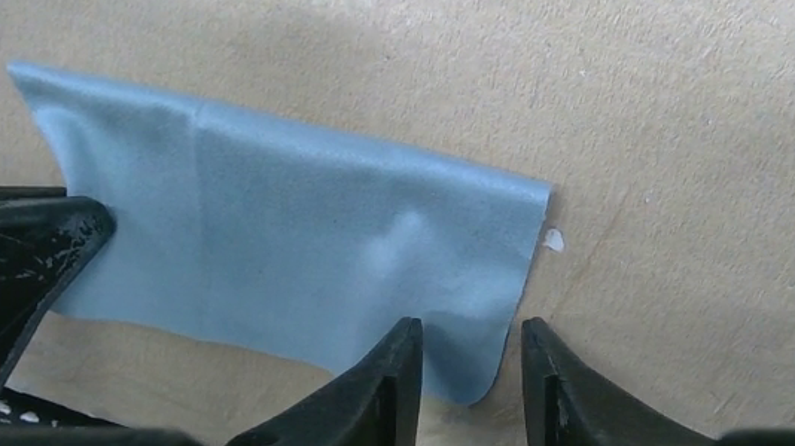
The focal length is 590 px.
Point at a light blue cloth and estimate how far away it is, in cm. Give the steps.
Location: (282, 238)
Endpoints: (68, 191), (520, 293)
Size in pixels = √((520 - 68)² + (293 - 191)²) = 463 px
True size ≈ 12.9 cm
Depth = focal length · true size / size in pixels = 590 · 12.9 / 463 = 16.4 cm
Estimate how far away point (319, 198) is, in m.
0.152
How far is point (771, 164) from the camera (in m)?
0.135
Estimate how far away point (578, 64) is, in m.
0.135
